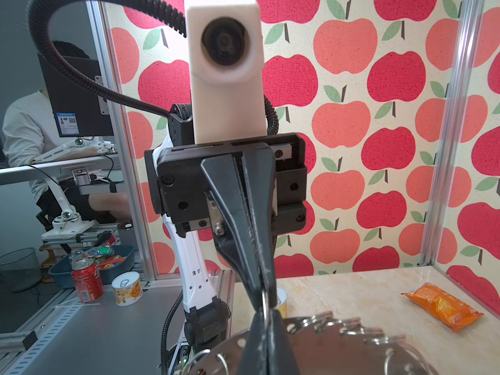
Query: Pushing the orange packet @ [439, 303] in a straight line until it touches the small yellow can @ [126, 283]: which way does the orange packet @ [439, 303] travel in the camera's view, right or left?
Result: Left.
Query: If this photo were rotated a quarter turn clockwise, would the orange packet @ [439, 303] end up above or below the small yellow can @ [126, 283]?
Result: Below.
